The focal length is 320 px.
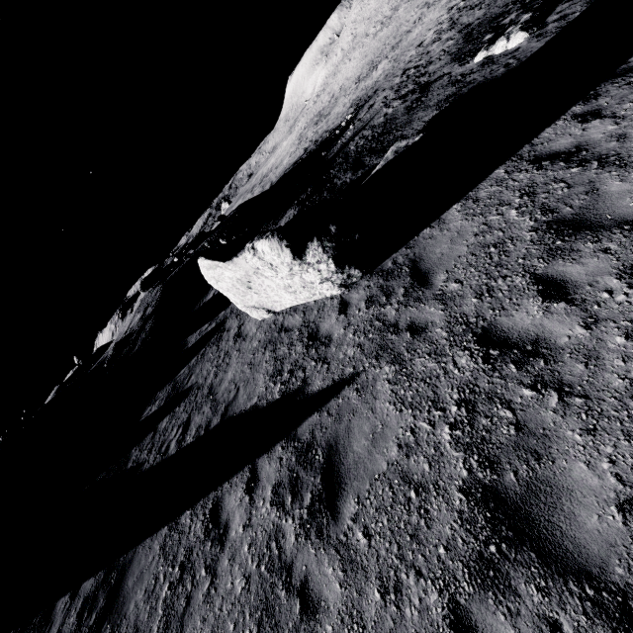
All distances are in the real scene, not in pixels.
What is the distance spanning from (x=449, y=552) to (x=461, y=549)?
13 centimetres

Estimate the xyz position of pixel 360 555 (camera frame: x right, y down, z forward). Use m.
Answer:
(0.54, 2.90, 3.85)

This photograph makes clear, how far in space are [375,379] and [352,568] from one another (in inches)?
103

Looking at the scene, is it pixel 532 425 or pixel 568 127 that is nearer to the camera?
pixel 532 425

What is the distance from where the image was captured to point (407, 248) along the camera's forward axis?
285 inches

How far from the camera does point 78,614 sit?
6.91 metres

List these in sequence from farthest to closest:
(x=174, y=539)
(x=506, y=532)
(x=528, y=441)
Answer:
(x=174, y=539) → (x=528, y=441) → (x=506, y=532)

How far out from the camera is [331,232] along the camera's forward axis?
7.08 m

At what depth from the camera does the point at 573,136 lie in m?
5.81

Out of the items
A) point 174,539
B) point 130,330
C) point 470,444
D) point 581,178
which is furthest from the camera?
point 130,330

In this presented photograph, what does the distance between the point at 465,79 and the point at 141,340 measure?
20.3 m

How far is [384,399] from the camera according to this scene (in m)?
5.06

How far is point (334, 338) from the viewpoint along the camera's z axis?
6.99 metres

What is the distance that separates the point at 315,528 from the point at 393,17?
63.4m

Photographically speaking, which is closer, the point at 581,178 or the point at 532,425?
the point at 532,425

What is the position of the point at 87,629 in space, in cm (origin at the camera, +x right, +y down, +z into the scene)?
(-465, 635, 642)

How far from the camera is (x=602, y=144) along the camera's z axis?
17.1 feet

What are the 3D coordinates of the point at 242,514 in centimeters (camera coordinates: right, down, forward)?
(-130, 350, 559)

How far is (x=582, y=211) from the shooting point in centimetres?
470

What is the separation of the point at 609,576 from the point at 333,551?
2812mm

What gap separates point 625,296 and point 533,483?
238cm

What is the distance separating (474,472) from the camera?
11.7ft

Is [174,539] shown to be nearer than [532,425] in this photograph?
No
